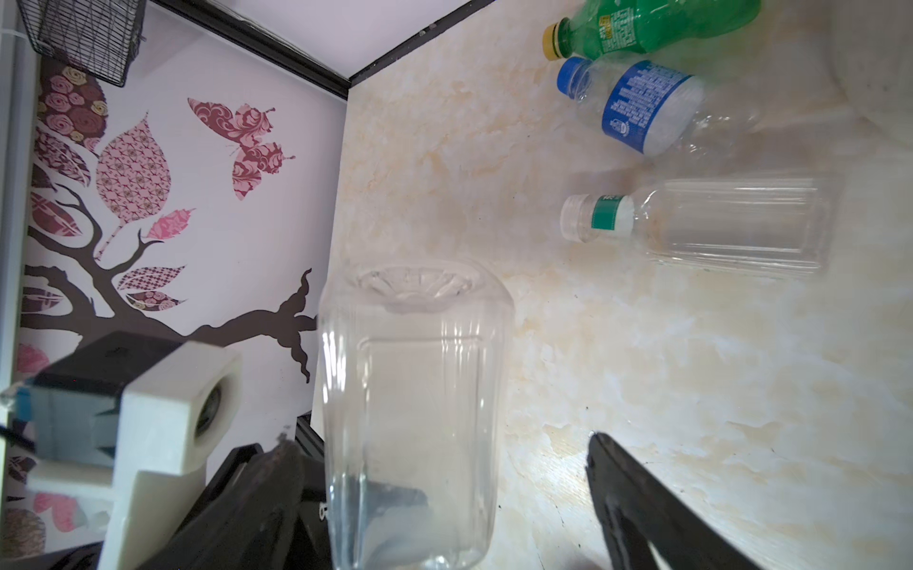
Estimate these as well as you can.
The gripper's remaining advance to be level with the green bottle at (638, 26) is 24.4 centimeters.
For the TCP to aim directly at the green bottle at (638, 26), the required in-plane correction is 15.9 centimeters right and 13.5 centimeters up.
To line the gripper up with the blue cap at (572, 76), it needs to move 12.4 centimeters right.
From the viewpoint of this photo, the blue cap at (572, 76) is 29.6 centimeters away.
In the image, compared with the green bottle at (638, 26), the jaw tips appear lower.
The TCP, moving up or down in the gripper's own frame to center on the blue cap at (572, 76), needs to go 10.5 centimeters up.
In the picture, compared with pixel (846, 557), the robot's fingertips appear higher.
